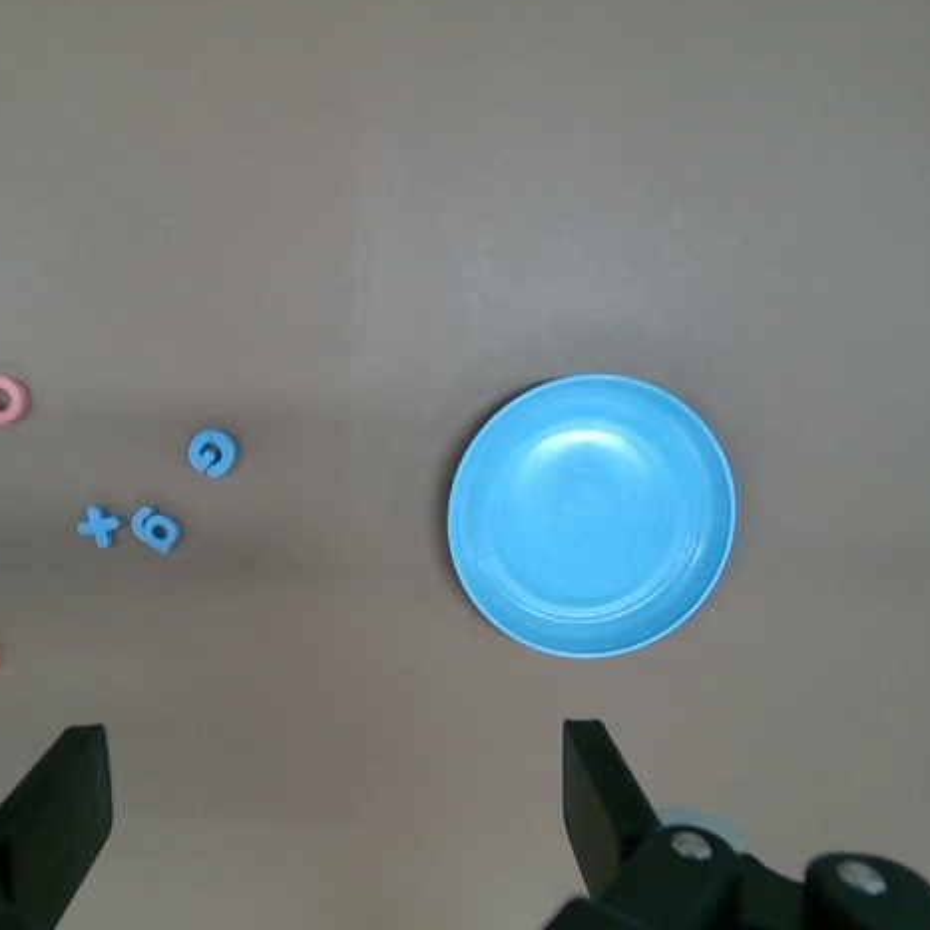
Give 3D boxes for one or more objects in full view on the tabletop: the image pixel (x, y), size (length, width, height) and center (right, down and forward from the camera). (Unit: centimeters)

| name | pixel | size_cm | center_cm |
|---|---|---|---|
| blue plate | [590, 514] | [19.4, 19.1, 2.0] | [8.7, 3.6, 55.3] |

